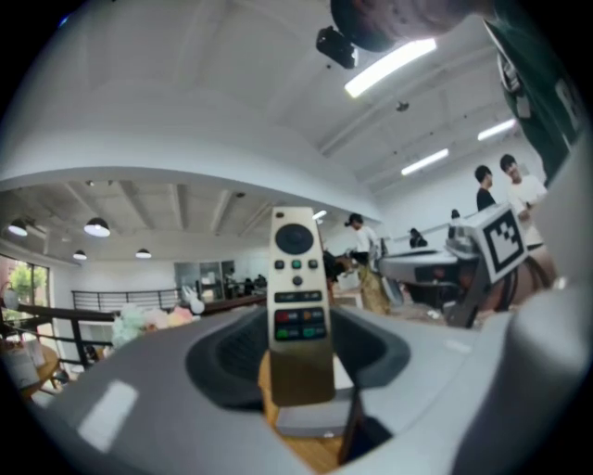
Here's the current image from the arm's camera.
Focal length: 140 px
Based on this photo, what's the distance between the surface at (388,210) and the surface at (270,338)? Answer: 492 cm.
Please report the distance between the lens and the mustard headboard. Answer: Not in view.
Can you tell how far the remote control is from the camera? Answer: 9 cm.
